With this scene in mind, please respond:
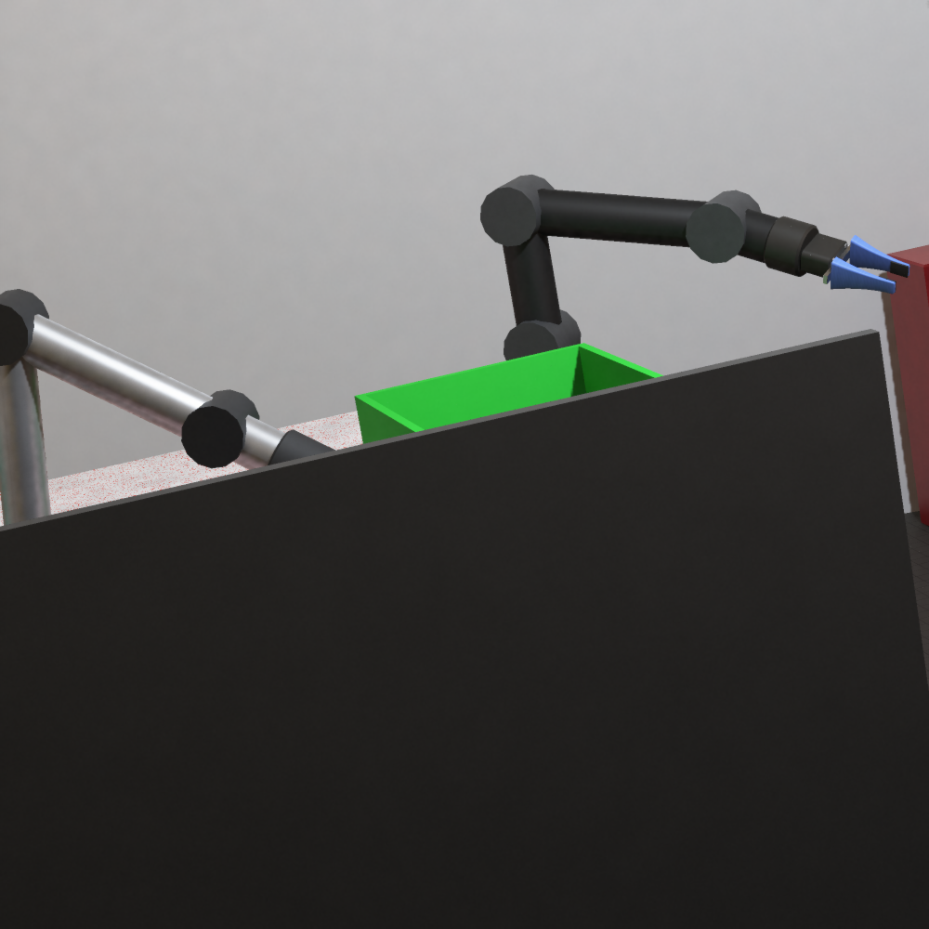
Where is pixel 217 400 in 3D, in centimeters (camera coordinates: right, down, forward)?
(-26.7, -6.9, 318.9)

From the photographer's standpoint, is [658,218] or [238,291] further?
[238,291]

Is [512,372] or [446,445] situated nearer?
[446,445]

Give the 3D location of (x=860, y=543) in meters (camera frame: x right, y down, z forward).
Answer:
(0.386, 0.077, 2.868)

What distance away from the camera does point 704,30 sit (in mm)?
5735

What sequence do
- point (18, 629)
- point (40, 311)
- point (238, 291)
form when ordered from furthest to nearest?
point (238, 291) → point (40, 311) → point (18, 629)

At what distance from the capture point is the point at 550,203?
12.219ft

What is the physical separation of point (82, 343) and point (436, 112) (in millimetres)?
2657

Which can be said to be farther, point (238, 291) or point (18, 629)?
point (238, 291)

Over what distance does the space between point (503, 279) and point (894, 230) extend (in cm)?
78.1

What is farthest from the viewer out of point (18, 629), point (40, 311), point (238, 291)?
point (238, 291)

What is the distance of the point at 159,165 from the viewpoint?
577.0 cm

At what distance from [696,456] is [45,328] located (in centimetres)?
78.4

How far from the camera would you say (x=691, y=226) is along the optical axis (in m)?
3.674

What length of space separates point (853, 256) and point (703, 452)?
0.909 metres

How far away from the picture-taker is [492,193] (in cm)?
372.4

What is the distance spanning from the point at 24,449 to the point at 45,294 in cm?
265.6

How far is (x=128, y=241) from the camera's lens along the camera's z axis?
5.803m

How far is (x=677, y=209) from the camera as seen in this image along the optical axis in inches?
145.29

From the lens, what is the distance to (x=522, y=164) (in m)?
5.787

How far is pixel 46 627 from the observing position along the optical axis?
8.756 ft

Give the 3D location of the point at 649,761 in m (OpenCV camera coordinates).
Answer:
(0.180, 0.287, 2.851)

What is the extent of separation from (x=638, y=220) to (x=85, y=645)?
1254 mm
